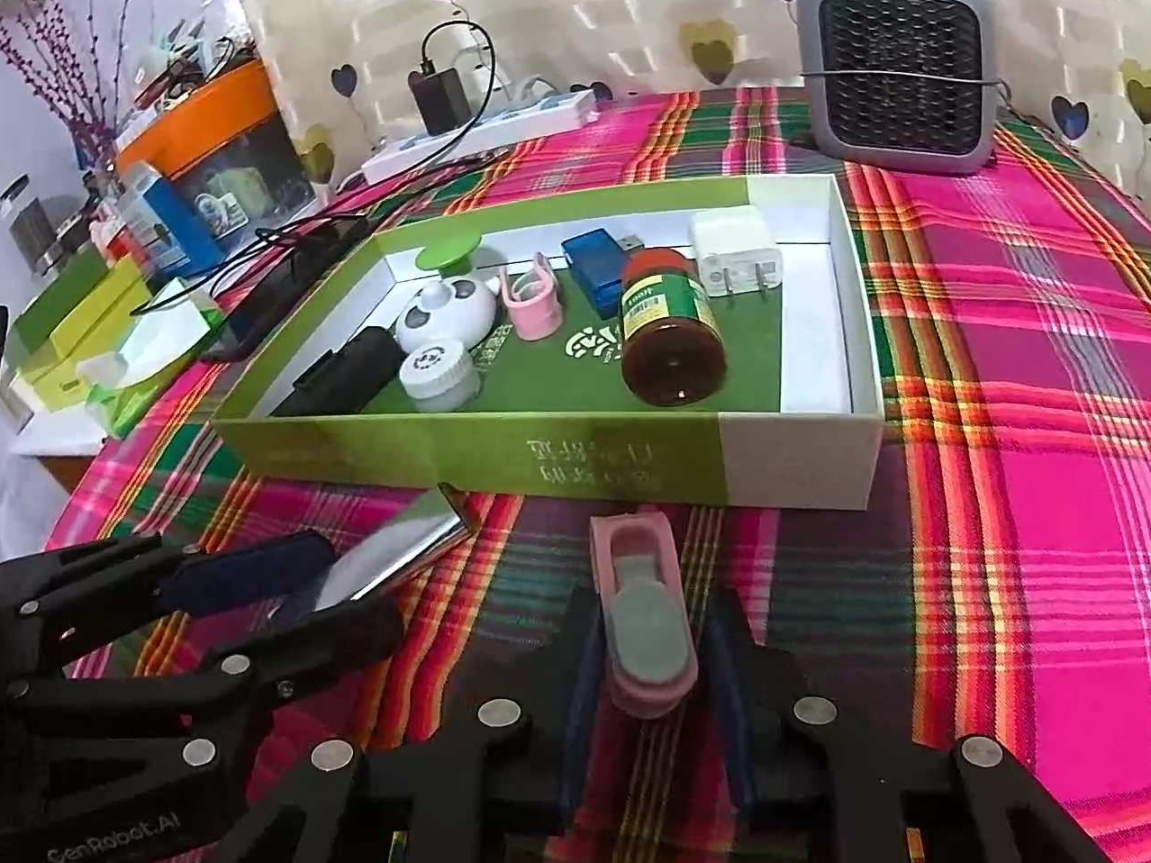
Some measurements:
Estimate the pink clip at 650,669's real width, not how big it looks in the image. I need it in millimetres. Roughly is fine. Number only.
17
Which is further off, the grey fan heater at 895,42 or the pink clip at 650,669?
grey fan heater
